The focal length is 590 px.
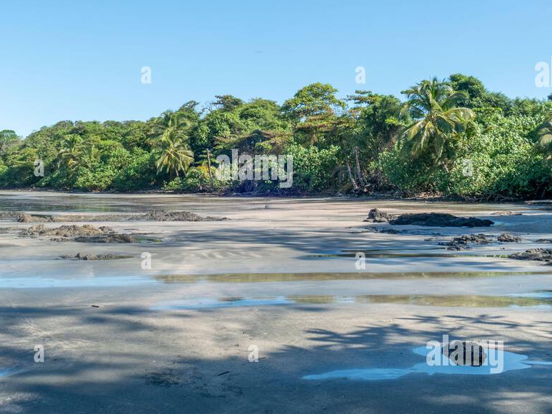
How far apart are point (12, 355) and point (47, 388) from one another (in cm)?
117

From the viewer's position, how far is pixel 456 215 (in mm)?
23650

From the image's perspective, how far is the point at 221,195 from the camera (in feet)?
201

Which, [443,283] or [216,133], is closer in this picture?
[443,283]

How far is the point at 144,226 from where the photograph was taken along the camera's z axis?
20.6 m

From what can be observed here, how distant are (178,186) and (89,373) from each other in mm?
64179

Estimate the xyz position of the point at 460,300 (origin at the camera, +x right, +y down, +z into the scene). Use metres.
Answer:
(2.32, 1.17, 7.46)

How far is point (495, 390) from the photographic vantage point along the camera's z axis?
4186 millimetres

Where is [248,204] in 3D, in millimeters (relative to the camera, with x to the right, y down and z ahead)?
(-1897, -179, 39519)

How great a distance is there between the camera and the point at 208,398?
406 centimetres

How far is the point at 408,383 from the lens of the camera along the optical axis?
434 cm

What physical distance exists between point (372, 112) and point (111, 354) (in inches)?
1858

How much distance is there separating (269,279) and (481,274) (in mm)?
3436

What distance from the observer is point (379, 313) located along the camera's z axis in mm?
6724

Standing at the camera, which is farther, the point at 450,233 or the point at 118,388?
the point at 450,233

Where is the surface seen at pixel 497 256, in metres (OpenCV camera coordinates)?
(4.40, 0.98, 11.84)

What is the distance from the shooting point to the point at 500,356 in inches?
198

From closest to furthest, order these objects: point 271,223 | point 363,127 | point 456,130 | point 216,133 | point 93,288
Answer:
1. point 93,288
2. point 271,223
3. point 456,130
4. point 363,127
5. point 216,133

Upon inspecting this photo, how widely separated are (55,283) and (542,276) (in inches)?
297

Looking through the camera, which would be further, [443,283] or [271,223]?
[271,223]

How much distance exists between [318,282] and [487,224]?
12.0m

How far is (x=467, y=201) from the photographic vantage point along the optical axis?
36.9 meters

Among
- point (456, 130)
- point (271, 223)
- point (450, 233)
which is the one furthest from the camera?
point (456, 130)
